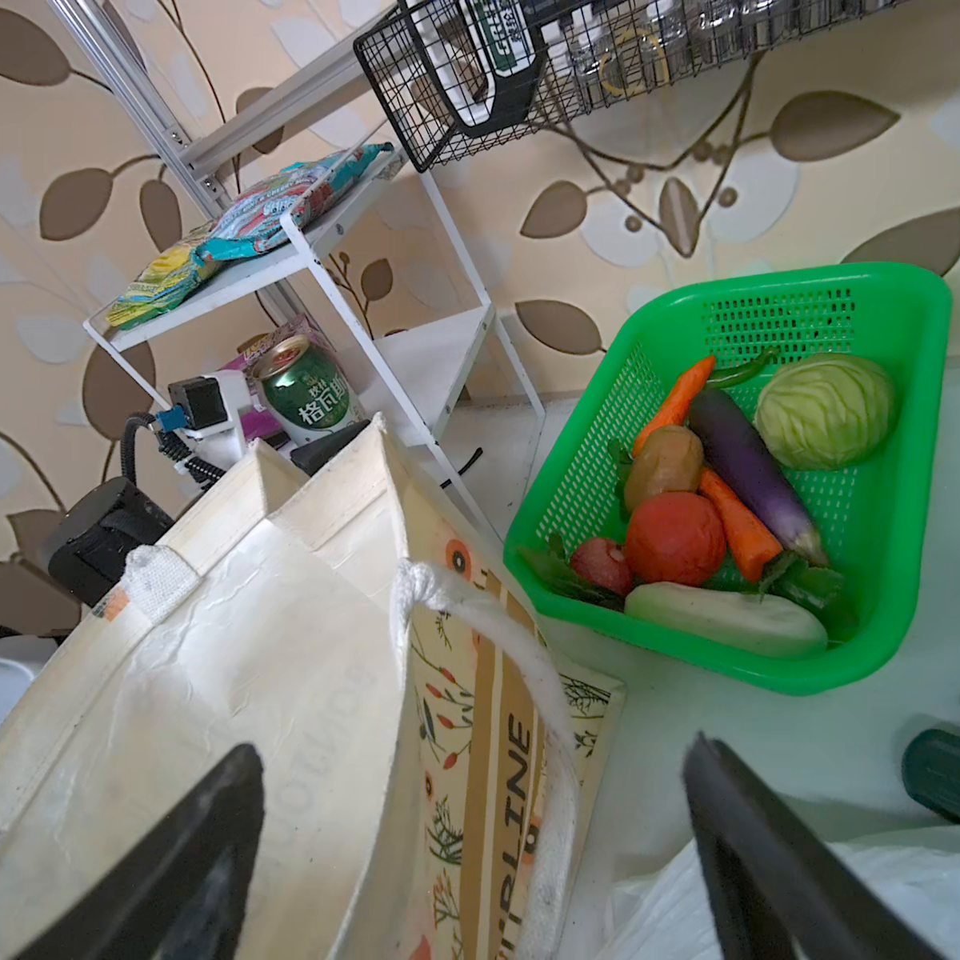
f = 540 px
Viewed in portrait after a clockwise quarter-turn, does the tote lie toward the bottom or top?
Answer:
top
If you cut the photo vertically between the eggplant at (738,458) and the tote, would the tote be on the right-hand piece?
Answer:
no
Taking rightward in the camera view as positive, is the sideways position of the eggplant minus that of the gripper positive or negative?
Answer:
positive
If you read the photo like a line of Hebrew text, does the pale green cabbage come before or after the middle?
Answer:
before
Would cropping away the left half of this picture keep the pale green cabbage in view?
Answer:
yes
